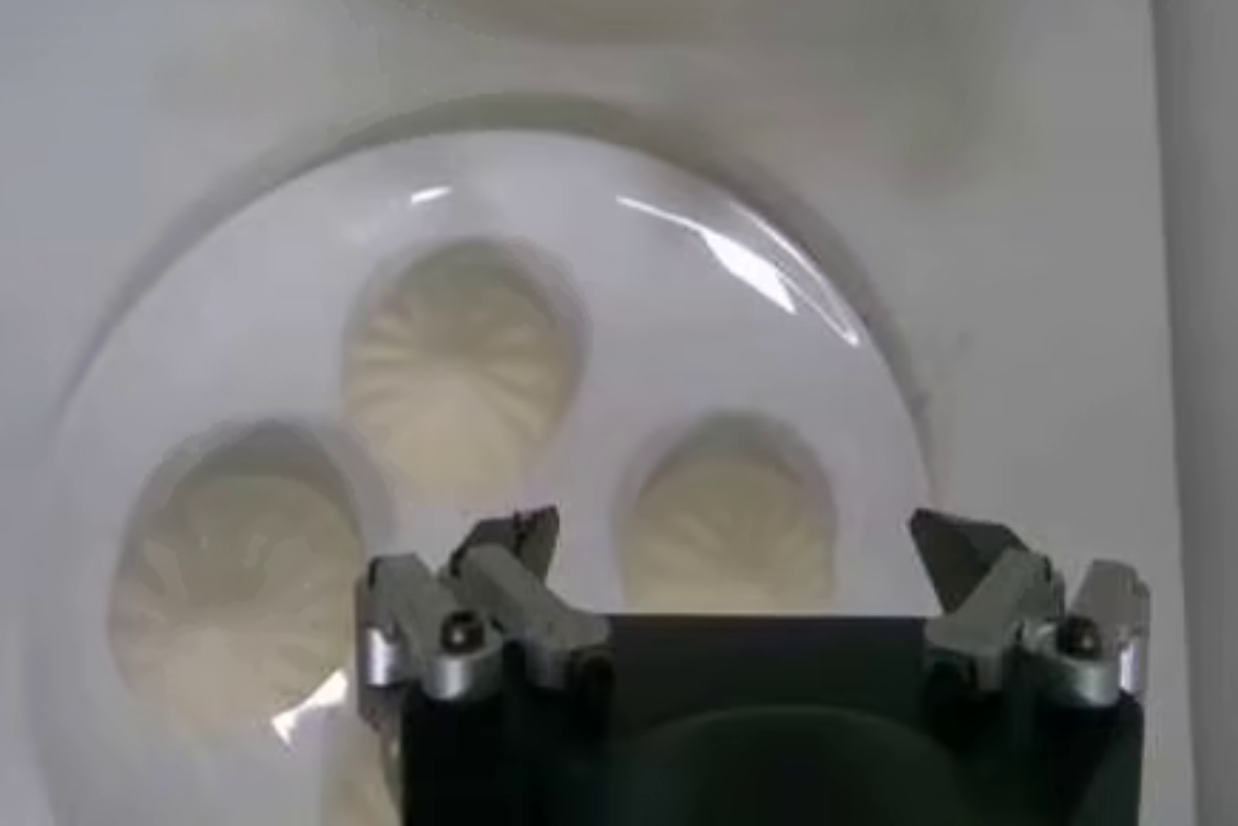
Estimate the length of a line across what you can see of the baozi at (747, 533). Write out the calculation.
True size: about 7.9 cm
Edge pixels: (626, 533), (830, 533)
Size in the image = 830 - 626 = 204 px
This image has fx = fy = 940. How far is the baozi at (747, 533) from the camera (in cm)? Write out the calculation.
Depth = focal length * true size / size in the image = 940 * 7.9 / 204 = 36.4 cm
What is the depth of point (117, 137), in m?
0.343
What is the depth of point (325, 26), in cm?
36.3
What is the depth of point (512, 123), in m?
0.372
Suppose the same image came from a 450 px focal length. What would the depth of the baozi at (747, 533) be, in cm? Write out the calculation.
Depth = focal length * true size / size in the image = 450 * 7.9 / 204 = 17.4 cm
